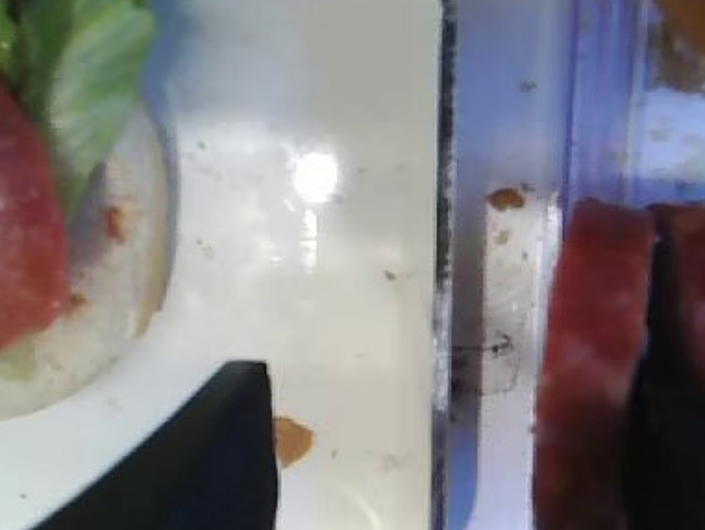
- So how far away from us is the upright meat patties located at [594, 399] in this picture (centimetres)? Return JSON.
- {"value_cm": 11.1}
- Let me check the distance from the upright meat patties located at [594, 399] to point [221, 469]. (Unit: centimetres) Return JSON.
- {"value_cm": 4.5}
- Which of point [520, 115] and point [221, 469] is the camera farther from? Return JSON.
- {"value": "point [520, 115]"}
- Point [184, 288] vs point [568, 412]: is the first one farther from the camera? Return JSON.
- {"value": true}
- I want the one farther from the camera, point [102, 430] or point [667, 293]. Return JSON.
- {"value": "point [102, 430]"}
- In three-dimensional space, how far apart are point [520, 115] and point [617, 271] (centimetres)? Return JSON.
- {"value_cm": 5.4}
